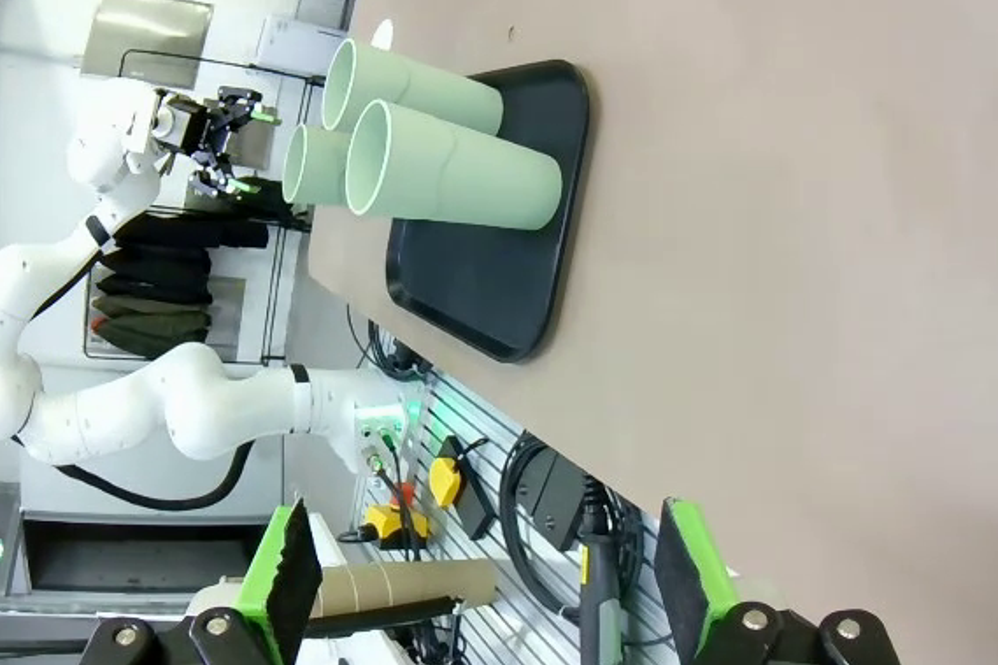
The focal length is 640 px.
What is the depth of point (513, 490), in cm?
77.0
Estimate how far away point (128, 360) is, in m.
4.007
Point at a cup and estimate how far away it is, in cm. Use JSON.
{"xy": [418, 164], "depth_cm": 43.2}
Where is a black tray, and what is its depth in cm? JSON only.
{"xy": [484, 285], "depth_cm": 60.5}
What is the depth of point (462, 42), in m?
0.680
